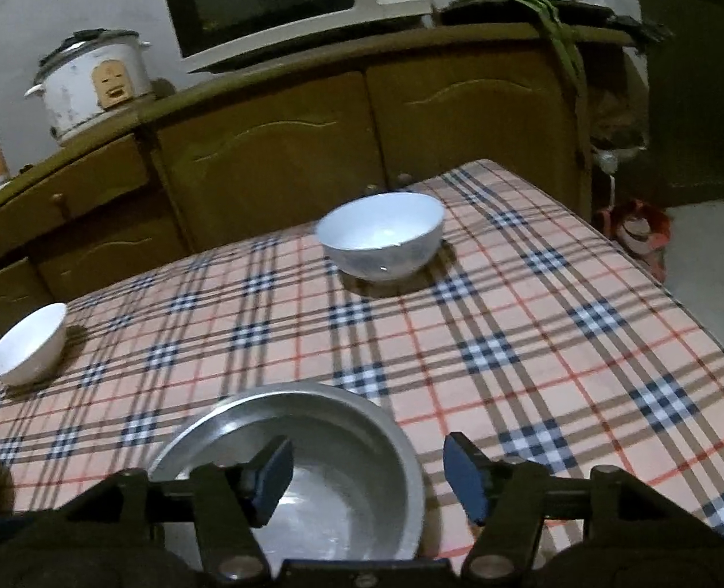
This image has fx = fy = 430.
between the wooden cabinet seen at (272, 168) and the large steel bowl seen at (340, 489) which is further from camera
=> the wooden cabinet
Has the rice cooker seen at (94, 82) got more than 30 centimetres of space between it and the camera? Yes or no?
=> yes
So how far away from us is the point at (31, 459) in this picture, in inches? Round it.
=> ~12 inches
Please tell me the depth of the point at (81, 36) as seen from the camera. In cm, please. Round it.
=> ~67 centimetres
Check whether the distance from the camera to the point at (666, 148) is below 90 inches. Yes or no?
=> yes
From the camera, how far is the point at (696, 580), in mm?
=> ~37 millimetres
